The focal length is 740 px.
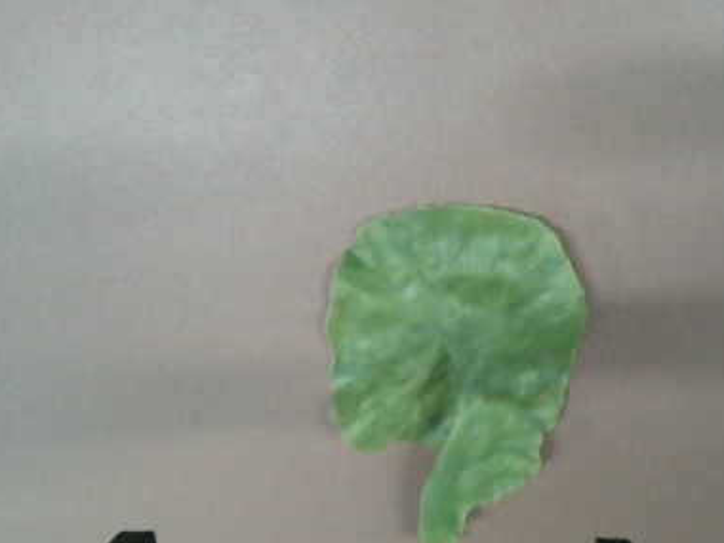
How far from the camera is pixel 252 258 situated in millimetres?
306

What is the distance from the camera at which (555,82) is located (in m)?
0.268

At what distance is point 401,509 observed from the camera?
1.051ft

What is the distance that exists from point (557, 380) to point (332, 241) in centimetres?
10.6

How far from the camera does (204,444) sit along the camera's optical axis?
331 millimetres

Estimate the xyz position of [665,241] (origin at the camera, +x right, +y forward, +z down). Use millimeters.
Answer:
(116, 273, -12)

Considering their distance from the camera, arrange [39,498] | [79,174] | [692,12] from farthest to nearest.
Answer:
[39,498]
[79,174]
[692,12]

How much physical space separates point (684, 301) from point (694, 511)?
0.301ft

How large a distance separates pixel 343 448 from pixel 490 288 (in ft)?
0.316

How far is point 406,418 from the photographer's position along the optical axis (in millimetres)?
306

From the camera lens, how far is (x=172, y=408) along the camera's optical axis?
0.329 m

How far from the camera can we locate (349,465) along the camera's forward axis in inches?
12.60

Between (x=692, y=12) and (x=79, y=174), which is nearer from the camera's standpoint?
(x=692, y=12)

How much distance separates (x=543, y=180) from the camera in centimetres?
27.7

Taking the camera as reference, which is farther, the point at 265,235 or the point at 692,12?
the point at 265,235

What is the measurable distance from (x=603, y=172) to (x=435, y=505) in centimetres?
15.4

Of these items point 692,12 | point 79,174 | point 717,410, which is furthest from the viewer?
point 79,174

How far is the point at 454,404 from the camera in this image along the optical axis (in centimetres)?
30.0

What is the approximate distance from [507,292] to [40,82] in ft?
0.667

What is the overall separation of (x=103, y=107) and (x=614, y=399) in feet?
0.773

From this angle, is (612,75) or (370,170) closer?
(612,75)

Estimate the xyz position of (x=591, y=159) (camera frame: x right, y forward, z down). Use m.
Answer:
(0.086, 0.272, -0.042)

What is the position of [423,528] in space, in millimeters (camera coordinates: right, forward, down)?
(27, 316, 112)
